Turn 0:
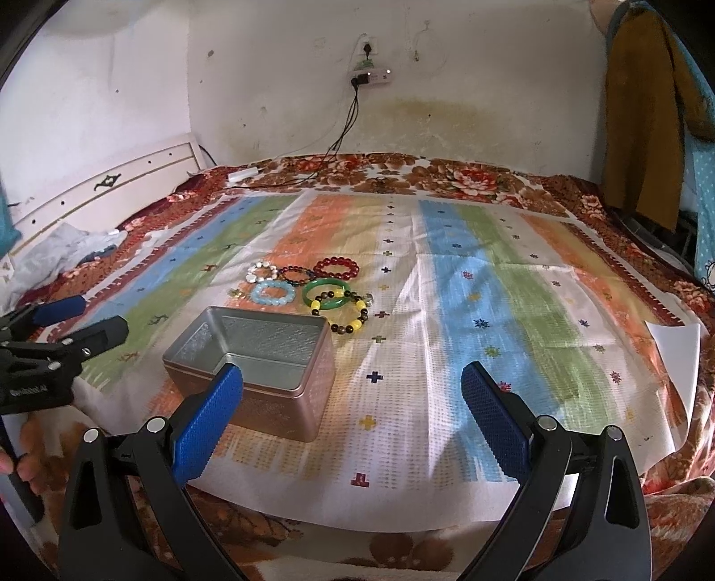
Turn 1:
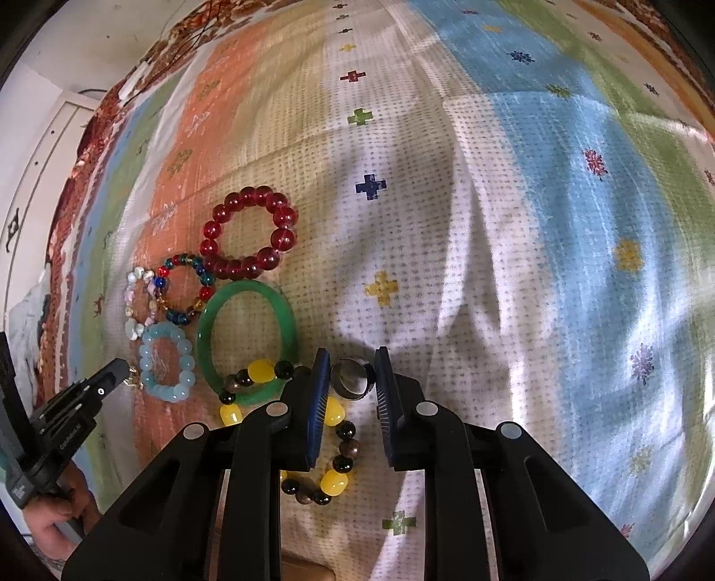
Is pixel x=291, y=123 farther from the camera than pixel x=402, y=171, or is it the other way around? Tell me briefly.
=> That would be pixel x=291, y=123.
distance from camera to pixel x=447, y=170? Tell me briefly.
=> It's 12.8 centimeters away.
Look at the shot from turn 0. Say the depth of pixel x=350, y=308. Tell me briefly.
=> Approximately 38.4 centimeters.
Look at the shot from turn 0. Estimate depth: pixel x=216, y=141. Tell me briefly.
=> I'd say 116.2 centimeters.
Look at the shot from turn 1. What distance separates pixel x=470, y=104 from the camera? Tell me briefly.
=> About 13.0 centimeters.
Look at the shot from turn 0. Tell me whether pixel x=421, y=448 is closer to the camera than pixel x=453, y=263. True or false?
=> True
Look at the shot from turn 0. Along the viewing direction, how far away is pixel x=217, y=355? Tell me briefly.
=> Roughly 28.2 centimeters.
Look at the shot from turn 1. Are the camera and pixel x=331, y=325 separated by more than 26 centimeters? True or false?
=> False
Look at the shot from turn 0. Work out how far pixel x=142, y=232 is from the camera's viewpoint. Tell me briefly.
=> Maybe 67.3 centimeters.
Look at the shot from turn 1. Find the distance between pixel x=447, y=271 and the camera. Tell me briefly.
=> 12.0 centimeters from the camera.
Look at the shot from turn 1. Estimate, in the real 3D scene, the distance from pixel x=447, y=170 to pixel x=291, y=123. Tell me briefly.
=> Roughly 12.2 centimeters in a straight line.
